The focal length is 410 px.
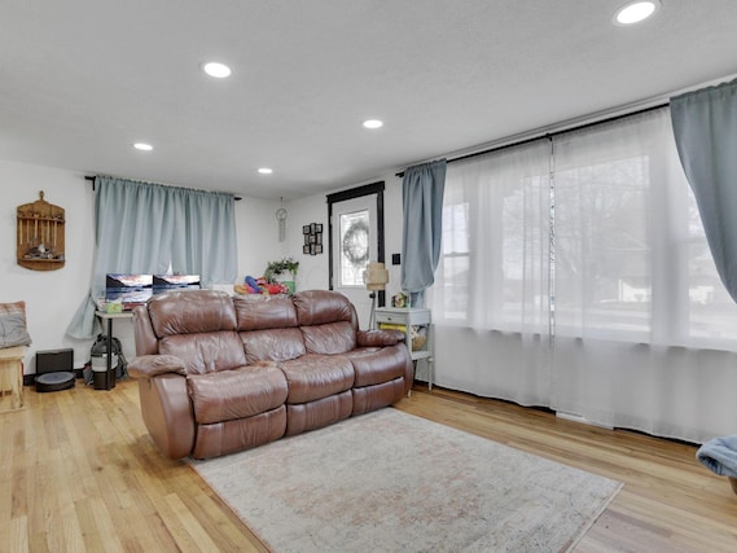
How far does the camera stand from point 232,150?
12.7 feet

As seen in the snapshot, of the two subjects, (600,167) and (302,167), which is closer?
(600,167)

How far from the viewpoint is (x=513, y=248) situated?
3616 millimetres

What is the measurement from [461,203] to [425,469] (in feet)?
8.15

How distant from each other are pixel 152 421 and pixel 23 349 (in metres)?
2.28

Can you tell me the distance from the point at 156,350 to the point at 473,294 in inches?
108

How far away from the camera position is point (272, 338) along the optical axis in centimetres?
361

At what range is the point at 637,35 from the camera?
2064 mm

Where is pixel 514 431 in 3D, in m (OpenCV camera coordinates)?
(1.07, 1.14, 3.04)

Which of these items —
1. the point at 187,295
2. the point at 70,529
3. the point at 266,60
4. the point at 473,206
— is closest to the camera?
the point at 70,529

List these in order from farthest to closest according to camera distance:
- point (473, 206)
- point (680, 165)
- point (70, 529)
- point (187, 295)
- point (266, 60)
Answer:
point (473, 206) → point (187, 295) → point (680, 165) → point (266, 60) → point (70, 529)

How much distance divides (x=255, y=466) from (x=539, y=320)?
2.46 meters

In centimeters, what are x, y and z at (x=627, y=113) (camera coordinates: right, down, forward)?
(186, -117, 298)

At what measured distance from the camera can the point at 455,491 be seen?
2193 millimetres

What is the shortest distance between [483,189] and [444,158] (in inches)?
21.8

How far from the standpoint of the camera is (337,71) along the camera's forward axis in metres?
2.40

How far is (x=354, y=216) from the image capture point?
5315mm

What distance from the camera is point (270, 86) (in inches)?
101

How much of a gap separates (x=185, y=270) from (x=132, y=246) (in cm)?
66

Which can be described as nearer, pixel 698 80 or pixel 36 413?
pixel 698 80

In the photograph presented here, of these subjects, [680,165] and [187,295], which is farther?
[187,295]

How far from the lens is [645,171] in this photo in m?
2.90

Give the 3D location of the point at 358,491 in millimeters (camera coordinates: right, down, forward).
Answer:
(-56, 1144, 2197)
